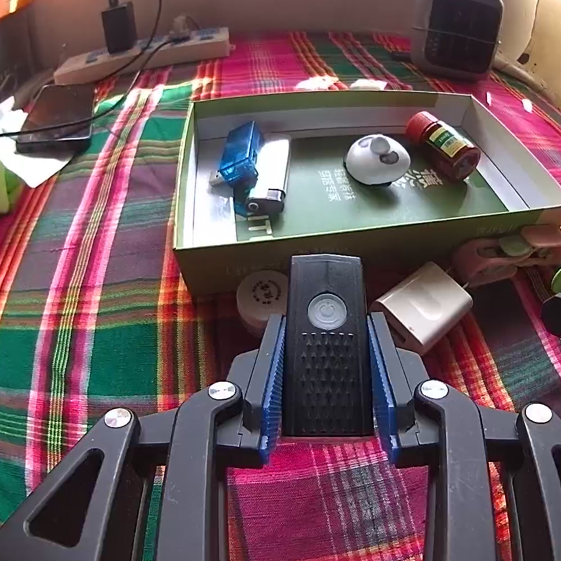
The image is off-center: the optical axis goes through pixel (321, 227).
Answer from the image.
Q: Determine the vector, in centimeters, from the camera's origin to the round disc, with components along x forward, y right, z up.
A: [15.0, -2.7, -2.7]
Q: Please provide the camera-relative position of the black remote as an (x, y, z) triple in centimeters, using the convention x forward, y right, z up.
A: [10.6, 0.1, -3.4]
